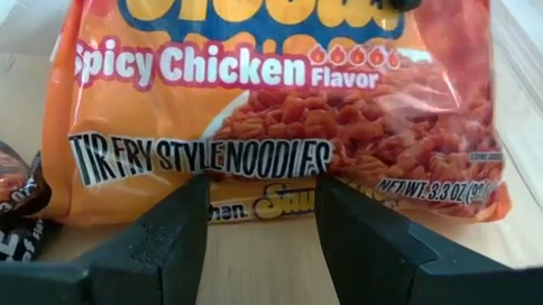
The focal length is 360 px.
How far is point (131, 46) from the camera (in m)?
0.091
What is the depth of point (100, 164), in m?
0.091
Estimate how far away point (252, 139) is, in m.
0.091
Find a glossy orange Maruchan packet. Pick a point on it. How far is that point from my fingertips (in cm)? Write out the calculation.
Where the fingertips would meet: pixel (260, 188), depth ≈ 11.0 cm
Glossy orange Maruchan packet: pixel (247, 72), depth ≈ 8.9 cm
Forward = object depth - fingertip depth = 8.9 - 11.0 = -2.1 cm
Right of the fingertips ≈ -0.5 cm
Down from the fingertips ≈ -3.2 cm
Straight-line distance = √(forward² + right² + down²) = √((-2.1)² + (-0.5)² + (-3.2)²) = 3.9 cm
